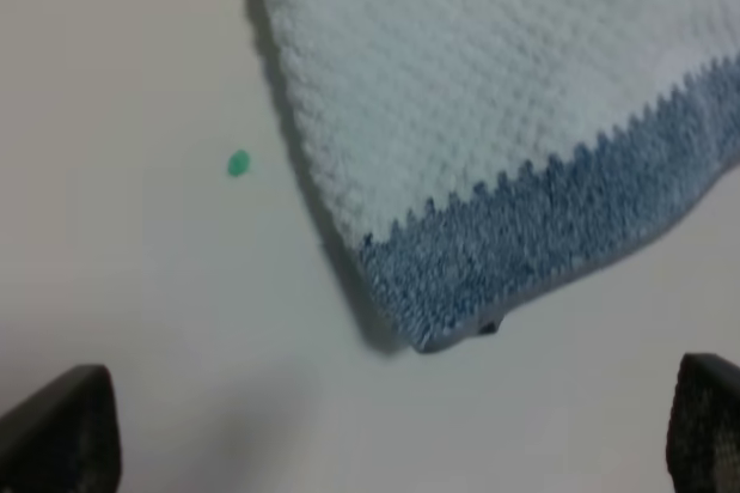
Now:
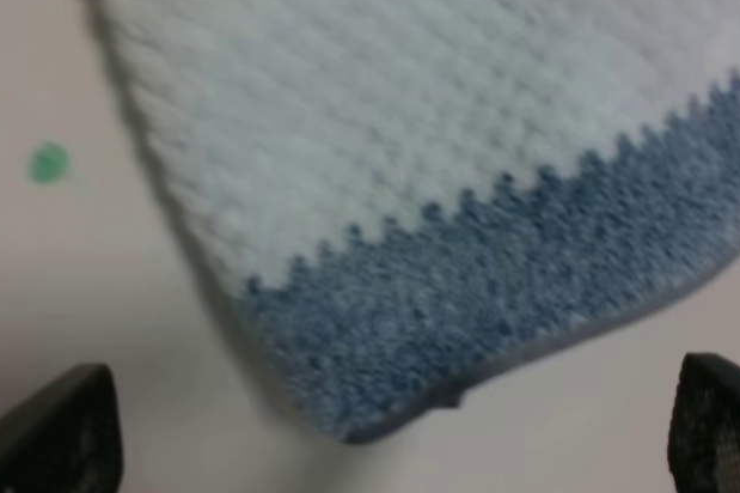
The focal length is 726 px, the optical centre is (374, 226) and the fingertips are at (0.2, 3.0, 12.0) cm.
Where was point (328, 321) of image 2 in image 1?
[412, 265]
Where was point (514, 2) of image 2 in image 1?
[526, 48]
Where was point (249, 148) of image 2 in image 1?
[366, 149]
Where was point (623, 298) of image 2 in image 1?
[607, 245]
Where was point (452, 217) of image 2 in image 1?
[493, 191]
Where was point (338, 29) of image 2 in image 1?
[417, 70]
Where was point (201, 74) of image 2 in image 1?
[340, 103]
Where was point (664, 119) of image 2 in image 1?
[627, 120]
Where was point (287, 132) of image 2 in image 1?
[388, 137]
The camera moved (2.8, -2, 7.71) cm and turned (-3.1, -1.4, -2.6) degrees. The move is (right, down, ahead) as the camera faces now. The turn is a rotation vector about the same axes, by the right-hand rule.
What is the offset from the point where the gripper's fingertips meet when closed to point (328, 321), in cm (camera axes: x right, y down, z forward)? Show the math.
Same point in image 1: (412, 265)
Lens distortion: small
Without the rotation = (412, 265) rotated by (3.1, 1.4, 2.6) degrees = (429, 228)
Disparity in x = 429 - 328 = 101 px
Pixels from centre = 429 - 374 = 55 px
Depth = (focal length * move right - pixels from centre * move ahead) / disparity = (726 * 2.8 - 55 * 7.71) / 101 = (2032.8 - 424.05) / 101 = 1608.75 / 101 = 15.9 cm
Right of the camera = (x - centre x) * depth / focal length = (328 - 374) * 15.9 / 726 = -1.0 cm
Down from the camera = (y - centre y) * depth / focal length = (321 - 226) * 15.9 / 726 = 2.1 cm
From the fingertips = (right, down, depth) - fingertips = (-1.0, 2.1, 15.9) - (0.2, 3.0, 12.0) = (-1.2, -0.9, 3.9) cm
Between the fingers? no
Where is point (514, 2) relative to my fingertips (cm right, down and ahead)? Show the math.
Same point in image 1: (526, 48)
Lens distortion: small
Without the rotation = (526, 48) rotated by (3.1, 1.4, 2.6) degrees = (556, 12)
Disparity in x = 556 - 514 = 42 px
Pixels from centre = 556 - 374 = 182 px
Depth = (focal length * move right - pixels from centre * move ahead) / disparity = (726 * 2.8 - 182 * 7.71) / 42 = (2032.8 - 1403.22) / 42 = 629.58 / 42 = 15.0 cm
Right of the camera = (x - centre x) * depth / focal length = (514 - 374) * 15.0 / 726 = 2.9 cm
Down from the camera = (y - centre y) * depth / focal length = (2 - 226) * 15.0 / 726 = -4.6 cm
From the fingertips = (right, down, depth) - fingertips = (2.9, -4.6, 15.0) - (0.2, 3.0, 12.0) = (2.7, -7.6, 3.0) cm
Between the fingers? no
